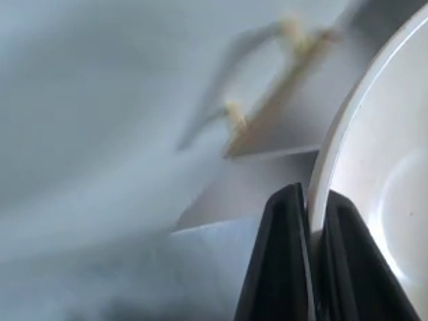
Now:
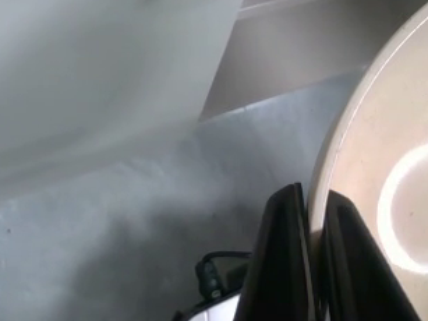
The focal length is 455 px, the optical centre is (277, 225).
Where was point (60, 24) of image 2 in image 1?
[120, 161]
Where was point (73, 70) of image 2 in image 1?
[108, 189]
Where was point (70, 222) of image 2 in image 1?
[29, 316]
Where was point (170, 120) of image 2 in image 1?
[147, 231]
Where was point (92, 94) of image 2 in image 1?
[108, 206]
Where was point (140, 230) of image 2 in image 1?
out of view
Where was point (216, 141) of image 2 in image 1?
[173, 253]
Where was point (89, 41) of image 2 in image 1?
[130, 172]
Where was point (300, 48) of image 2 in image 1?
[252, 184]
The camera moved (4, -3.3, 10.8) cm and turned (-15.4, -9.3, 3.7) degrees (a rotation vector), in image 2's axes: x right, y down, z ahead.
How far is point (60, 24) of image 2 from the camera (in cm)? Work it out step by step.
In image 1: (120, 161)
Lens distortion: small
Corrected for the turn = (120, 161) rotated by (15.4, 9.3, -3.7) degrees = (183, 42)
Shift in x = 183 - 60 = 123 px
Pixels from centre = 183 - 277 = -94 px
Depth = (focal length × move right - pixels from centre × move ahead) / shift = (455 × 4 - (-94) × 10.8) / 123 = (1820 - (-1015.2)) / 123 = 2835.2 / 123 = 23.1 cm
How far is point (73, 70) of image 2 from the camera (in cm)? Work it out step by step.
In image 1: (108, 189)
Lens distortion: small
Corrected for the turn = (108, 189) rotated by (15.4, 9.3, -3.7) degrees = (175, 74)
Shift in x = 175 - 73 = 102 px
Pixels from centre = 175 - 277 = -102 px
Depth = (focal length × move right - pixels from centre × move ahead) / shift = (455 × 4 - (-102) × 10.8) / 102 = (1820 - (-1101.6)) / 102 = 2921.6 / 102 = 28.6 cm
